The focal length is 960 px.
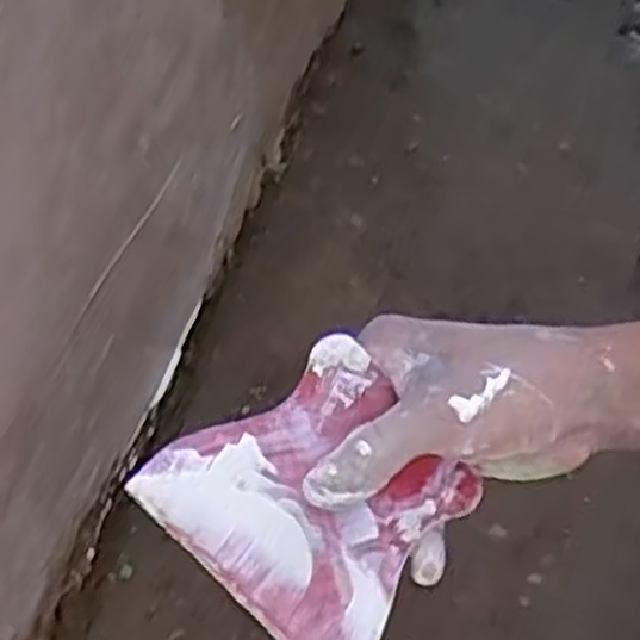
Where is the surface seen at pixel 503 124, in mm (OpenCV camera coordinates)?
(200, -213, 1048)

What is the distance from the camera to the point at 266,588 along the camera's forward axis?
1.327ft

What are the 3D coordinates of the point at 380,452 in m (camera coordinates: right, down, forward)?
(0.023, 0.051, 0.375)

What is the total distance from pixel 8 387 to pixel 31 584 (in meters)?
0.160

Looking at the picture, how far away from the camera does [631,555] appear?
0.707 m

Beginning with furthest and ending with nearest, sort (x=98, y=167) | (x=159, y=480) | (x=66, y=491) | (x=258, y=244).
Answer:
(x=258, y=244), (x=66, y=491), (x=98, y=167), (x=159, y=480)

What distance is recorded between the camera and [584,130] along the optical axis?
102.9 cm

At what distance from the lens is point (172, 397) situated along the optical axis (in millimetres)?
724

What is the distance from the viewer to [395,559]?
414mm

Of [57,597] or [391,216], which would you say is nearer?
[57,597]

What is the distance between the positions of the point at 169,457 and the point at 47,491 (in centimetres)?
14.3

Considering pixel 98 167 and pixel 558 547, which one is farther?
pixel 558 547

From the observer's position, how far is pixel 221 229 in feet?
2.455

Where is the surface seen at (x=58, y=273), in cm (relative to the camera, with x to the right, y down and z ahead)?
(-12.4, -2.2, 44.9)

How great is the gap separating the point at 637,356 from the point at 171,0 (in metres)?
0.303

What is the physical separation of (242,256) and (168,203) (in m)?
0.263

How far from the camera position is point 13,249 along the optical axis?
15.38 inches

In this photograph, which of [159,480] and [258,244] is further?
[258,244]

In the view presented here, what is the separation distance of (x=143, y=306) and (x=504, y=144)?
1.932ft

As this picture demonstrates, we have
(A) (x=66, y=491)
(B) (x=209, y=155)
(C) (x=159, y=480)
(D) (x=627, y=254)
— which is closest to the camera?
(C) (x=159, y=480)

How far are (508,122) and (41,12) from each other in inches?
29.99

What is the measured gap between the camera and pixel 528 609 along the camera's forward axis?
67.0cm

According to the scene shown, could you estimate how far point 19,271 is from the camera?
1.329ft
